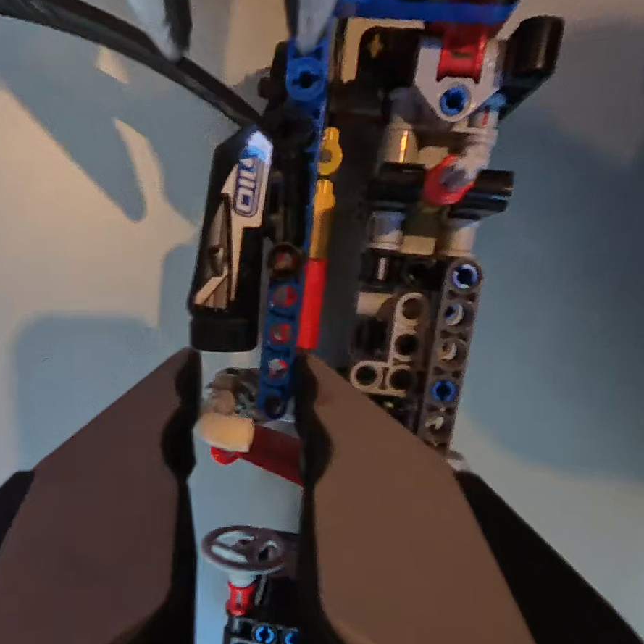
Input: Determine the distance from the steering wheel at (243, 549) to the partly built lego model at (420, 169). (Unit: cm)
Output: 10.0 cm
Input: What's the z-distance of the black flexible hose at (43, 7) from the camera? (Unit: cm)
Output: 16.0 cm
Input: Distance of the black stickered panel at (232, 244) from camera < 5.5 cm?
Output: No
